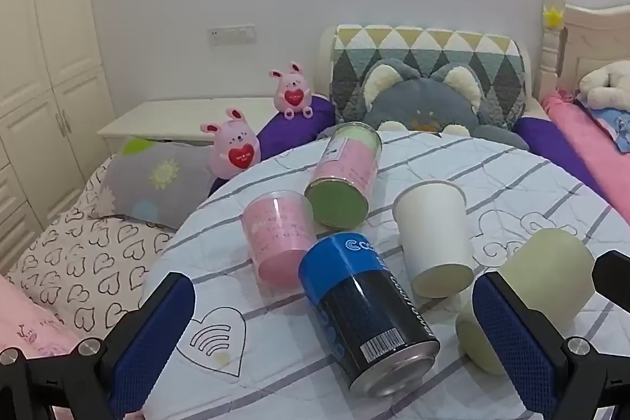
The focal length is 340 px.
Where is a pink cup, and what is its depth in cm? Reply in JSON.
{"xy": [276, 221], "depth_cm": 28.1}
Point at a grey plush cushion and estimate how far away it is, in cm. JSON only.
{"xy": [155, 181], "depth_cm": 102.4}
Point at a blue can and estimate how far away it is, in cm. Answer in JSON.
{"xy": [379, 339], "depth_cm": 17.7}
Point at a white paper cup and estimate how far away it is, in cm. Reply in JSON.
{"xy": [431, 209], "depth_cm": 27.6}
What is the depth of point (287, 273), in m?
0.266
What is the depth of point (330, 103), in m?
1.102
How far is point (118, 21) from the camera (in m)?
1.402
